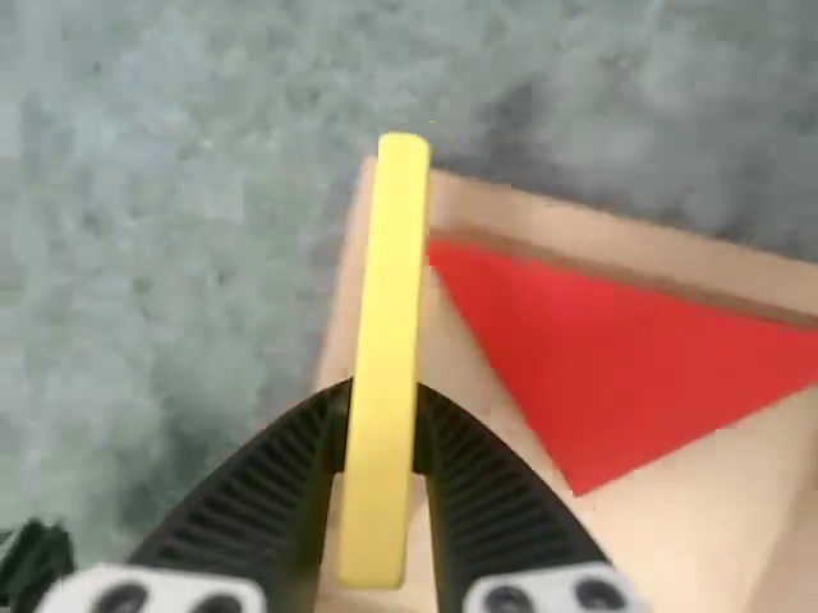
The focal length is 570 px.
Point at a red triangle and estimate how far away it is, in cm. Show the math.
Position in the image: (620, 373)
Edges: (580, 492), (629, 287)
Size in pixels = sqrt((629 - 580)**2 + (492 - 287)**2) = 211 px
Real size ~ 4.6 cm
Depth = focal length * real size / size in pixels = 570 * 4.6 / 211 = 12.4 cm
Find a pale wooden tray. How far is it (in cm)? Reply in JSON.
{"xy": [694, 524], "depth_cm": 13.2}
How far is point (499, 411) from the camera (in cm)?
13.2
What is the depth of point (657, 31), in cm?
12.1
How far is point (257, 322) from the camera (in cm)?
14.3
